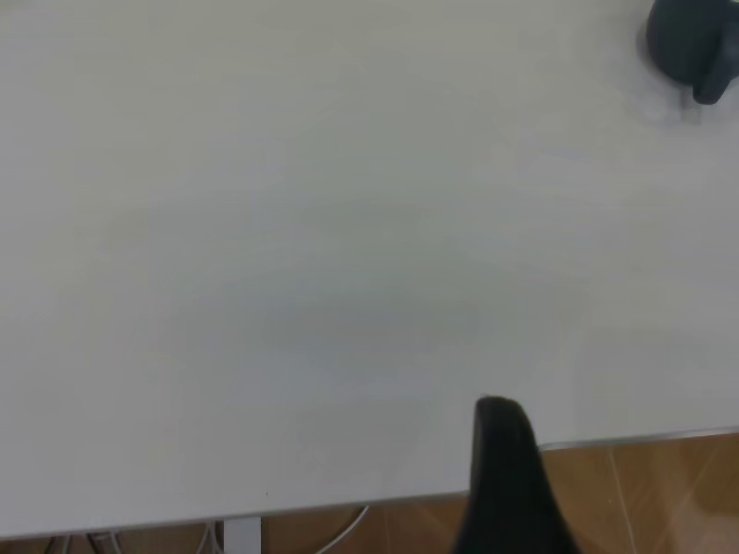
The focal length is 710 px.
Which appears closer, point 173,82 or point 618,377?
point 618,377

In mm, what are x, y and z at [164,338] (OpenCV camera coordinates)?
(-150, 38, 499)

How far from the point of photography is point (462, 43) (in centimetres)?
60.8

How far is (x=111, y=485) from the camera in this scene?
458 mm

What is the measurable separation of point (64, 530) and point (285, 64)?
39.3 centimetres

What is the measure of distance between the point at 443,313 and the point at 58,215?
30.2 cm

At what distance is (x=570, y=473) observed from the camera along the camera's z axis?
1.47 m

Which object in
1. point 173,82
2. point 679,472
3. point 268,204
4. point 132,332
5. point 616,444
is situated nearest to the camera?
point 616,444

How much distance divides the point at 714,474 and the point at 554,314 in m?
1.18

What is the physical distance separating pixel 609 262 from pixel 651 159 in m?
0.10

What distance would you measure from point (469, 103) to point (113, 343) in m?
0.33

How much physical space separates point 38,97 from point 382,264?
32.4 centimetres

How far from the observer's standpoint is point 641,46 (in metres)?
0.60

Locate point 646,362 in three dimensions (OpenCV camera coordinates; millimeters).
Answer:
(183, 53, 486)

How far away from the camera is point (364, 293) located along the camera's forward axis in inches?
20.13

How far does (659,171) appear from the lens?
551 mm

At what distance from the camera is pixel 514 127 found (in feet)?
1.87

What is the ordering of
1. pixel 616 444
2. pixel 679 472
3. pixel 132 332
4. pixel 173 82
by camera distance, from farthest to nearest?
pixel 679 472 > pixel 173 82 > pixel 132 332 > pixel 616 444

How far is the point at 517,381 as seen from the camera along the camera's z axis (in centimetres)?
48.2

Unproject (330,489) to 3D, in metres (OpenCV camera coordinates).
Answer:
(-0.030, 0.131, 0.454)

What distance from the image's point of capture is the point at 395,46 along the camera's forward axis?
60.8 centimetres

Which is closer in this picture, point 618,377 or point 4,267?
point 618,377
